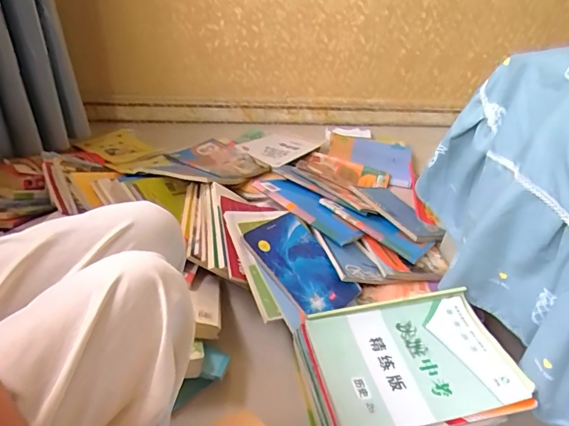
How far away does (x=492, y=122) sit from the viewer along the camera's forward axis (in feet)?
2.828

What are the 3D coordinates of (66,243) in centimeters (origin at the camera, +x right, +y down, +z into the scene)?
(-21.8, 3.0, 43.8)

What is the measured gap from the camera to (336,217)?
103.5cm

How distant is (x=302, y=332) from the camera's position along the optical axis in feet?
2.407

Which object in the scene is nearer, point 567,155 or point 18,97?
point 567,155

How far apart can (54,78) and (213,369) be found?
0.965 meters

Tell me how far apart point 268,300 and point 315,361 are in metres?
0.156

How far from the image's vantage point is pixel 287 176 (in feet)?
3.761

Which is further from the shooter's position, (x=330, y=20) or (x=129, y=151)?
(x=330, y=20)

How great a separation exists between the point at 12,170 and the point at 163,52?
2.355 feet

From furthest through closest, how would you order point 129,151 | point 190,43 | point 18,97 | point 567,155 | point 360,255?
point 190,43
point 129,151
point 18,97
point 360,255
point 567,155

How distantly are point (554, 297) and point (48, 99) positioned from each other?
4.234ft

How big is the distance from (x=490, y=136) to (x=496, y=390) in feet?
1.608

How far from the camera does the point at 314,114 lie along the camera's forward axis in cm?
170.7

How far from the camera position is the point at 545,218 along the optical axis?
0.637m

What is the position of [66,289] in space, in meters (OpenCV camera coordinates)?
(-0.192, 0.067, 0.385)

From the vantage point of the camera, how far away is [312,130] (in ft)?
5.342

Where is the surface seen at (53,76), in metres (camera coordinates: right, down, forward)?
(-0.645, -0.381, 1.221)

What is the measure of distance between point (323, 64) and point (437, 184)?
0.837m

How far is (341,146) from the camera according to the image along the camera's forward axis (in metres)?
1.472

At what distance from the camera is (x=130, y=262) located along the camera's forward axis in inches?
15.96

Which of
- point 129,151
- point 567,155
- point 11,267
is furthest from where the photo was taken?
point 129,151

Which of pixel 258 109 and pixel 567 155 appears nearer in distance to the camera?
pixel 567 155
